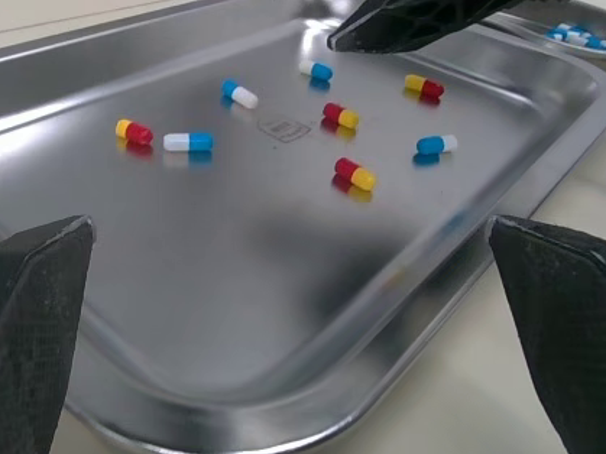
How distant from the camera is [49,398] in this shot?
0.08 m

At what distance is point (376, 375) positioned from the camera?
5.07 inches

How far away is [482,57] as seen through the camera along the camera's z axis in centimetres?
32.7

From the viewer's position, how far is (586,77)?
0.29 metres

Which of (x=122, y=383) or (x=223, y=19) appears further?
(x=223, y=19)

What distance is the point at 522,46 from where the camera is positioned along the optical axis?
0.31m

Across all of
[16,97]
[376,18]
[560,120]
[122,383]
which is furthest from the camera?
[560,120]

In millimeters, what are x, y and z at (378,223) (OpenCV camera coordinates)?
(27, -2, 216)

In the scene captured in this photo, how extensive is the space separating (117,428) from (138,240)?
3.62 inches

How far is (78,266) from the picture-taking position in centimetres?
9.2

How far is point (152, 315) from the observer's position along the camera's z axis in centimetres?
16.9

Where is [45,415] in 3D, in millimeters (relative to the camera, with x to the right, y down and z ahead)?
(-35, 25, 75)

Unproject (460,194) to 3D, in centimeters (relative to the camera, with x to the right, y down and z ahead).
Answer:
(6.4, -1.4, 23.9)

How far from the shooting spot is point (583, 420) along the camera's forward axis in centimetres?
8.1

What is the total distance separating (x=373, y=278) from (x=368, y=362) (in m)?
0.06

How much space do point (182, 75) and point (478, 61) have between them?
0.17 metres

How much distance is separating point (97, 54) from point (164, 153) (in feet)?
0.23

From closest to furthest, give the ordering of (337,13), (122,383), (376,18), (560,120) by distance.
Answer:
(122,383) → (376,18) → (560,120) → (337,13)

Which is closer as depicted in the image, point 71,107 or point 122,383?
point 122,383

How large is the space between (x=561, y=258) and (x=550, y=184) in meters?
0.13

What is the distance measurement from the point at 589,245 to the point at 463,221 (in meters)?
0.14

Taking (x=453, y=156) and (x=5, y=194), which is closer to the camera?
(x=5, y=194)

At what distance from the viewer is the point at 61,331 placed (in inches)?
3.26
